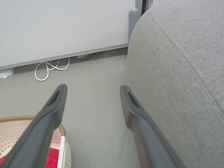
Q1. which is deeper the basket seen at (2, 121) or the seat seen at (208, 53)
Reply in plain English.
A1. the basket

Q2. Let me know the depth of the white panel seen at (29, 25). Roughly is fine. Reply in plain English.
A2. Around 51 centimetres.

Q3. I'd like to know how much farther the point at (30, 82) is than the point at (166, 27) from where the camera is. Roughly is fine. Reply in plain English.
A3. 41 centimetres more distance.

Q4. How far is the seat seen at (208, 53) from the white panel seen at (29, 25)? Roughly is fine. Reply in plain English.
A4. That's roughly 61 centimetres.

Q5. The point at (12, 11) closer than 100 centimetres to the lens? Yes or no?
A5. Yes.

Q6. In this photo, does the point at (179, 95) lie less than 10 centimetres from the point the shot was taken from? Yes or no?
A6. No.

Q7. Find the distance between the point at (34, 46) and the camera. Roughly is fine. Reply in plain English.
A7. Approximately 59 centimetres.

